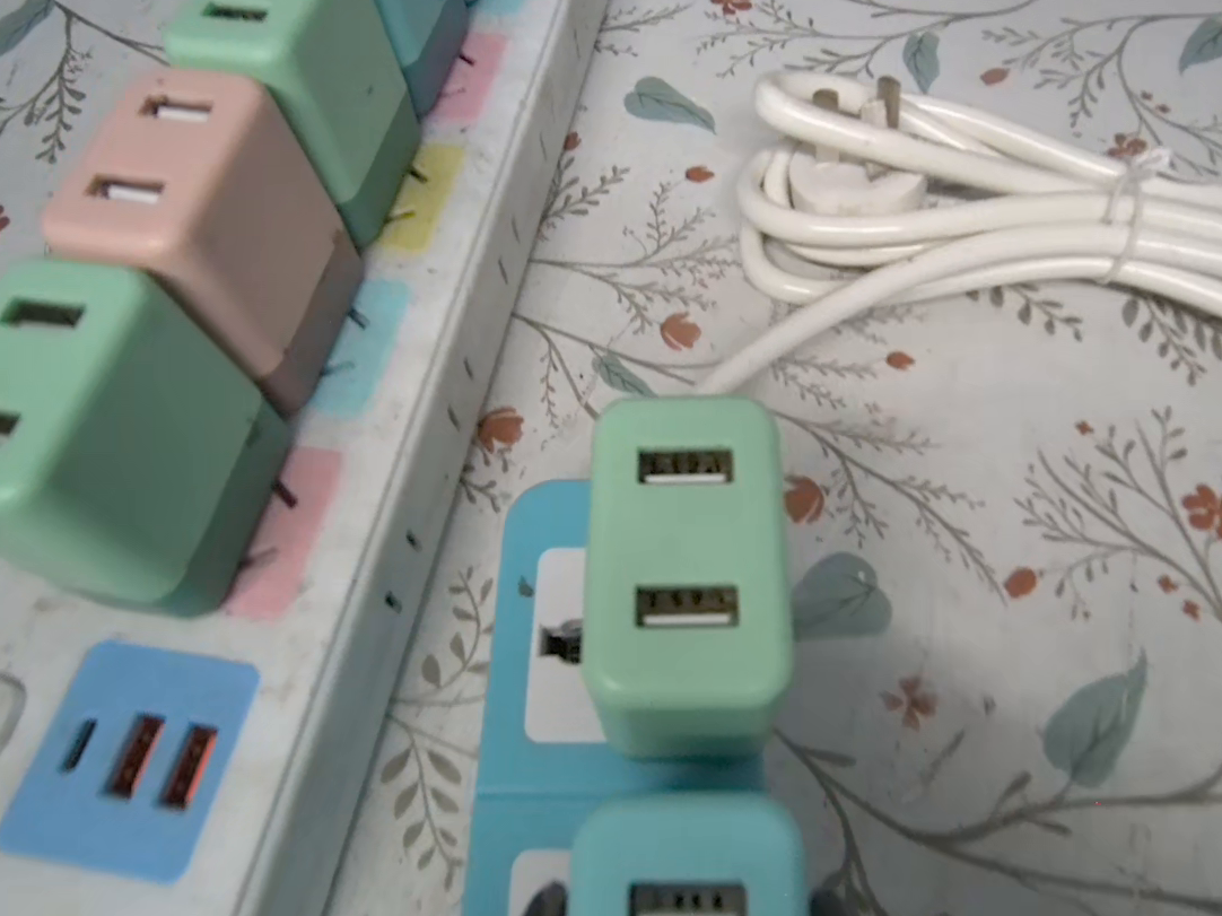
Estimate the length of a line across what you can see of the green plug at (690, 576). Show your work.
Real size: about 2.5 cm
Opposite edges: (583, 576), (787, 576)
Size in the image = 787 - 583 = 204 px
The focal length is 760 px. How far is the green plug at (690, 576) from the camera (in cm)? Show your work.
Distance = focal length * real size / size in the image = 760 * 2.5 / 204 = 9.3 cm
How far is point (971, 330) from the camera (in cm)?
20.4
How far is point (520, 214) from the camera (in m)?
0.201
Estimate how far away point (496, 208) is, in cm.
18.7
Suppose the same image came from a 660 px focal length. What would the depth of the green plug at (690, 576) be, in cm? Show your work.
Distance = focal length * real size / size in the image = 660 * 2.5 / 204 = 8.1 cm
